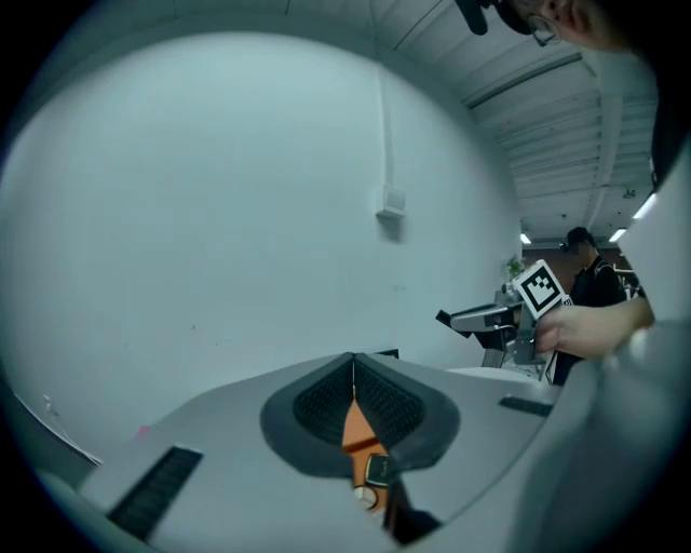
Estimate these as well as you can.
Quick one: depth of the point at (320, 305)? 42.3cm
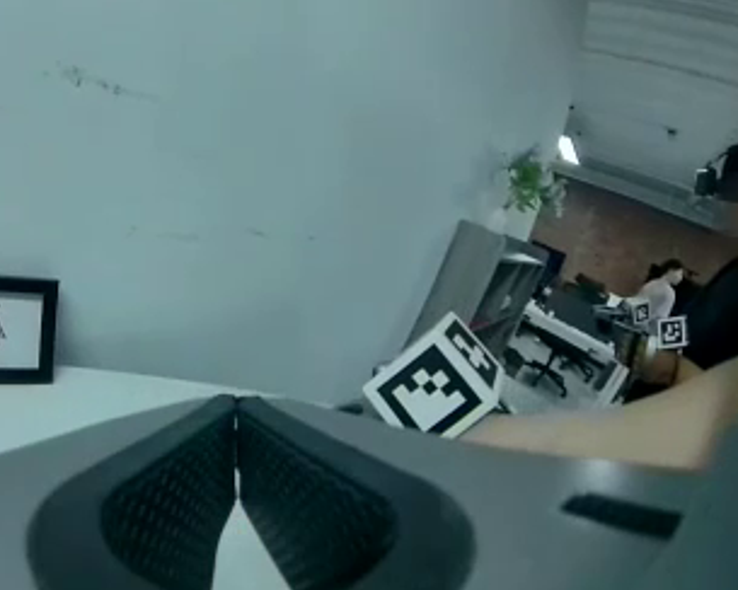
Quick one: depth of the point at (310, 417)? 10.1cm
